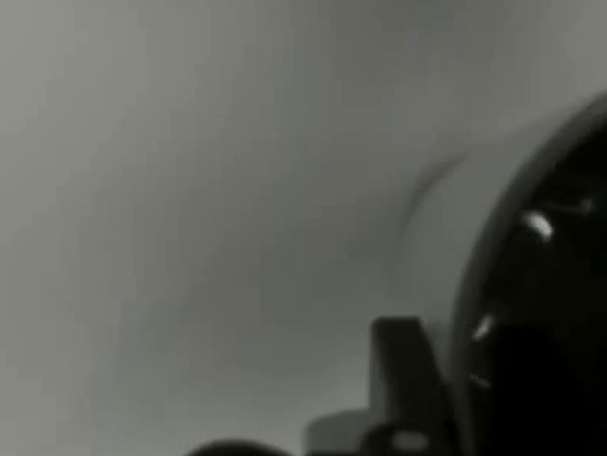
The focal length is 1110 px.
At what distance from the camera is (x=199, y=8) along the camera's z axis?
26.4 cm

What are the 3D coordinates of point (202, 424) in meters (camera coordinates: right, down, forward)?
(-0.025, 0.048, 0.270)

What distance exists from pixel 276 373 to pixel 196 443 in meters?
0.026

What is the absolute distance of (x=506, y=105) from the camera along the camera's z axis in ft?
0.878

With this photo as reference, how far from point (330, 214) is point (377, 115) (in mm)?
26

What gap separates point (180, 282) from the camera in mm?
268

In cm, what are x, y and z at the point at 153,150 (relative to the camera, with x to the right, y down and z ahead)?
(-3.6, -1.8, 26.6)

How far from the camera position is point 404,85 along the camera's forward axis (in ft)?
0.875

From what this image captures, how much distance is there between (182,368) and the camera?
0.269 metres

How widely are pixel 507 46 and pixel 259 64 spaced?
0.194 ft

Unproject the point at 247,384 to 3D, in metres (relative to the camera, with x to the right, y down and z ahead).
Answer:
(-0.014, 0.038, 0.270)

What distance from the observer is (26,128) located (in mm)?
265

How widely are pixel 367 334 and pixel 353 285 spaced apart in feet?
0.040

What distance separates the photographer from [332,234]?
0.268m

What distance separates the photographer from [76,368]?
0.881 ft

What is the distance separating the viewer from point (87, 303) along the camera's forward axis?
26.8 centimetres

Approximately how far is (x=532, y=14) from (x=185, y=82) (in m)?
0.084

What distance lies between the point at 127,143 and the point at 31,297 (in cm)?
4.4
